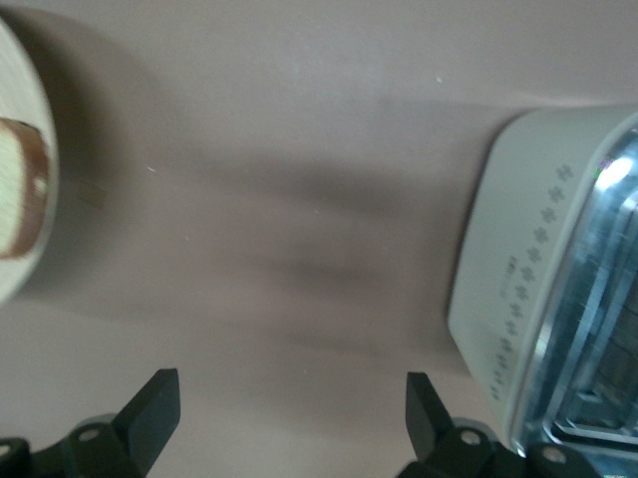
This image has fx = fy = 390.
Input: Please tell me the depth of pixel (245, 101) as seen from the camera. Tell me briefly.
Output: 36.4 cm from the camera.
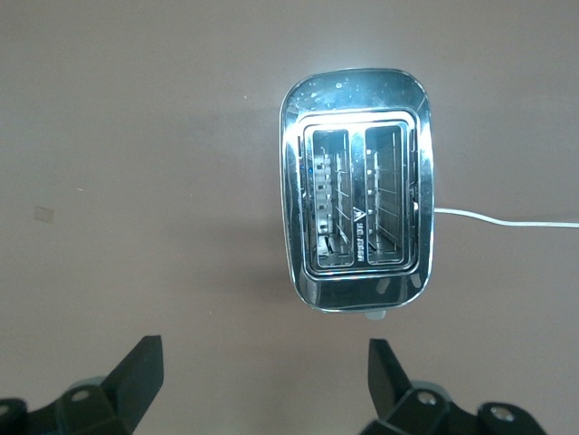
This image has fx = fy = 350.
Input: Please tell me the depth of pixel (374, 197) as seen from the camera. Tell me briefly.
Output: 45.2 cm from the camera.
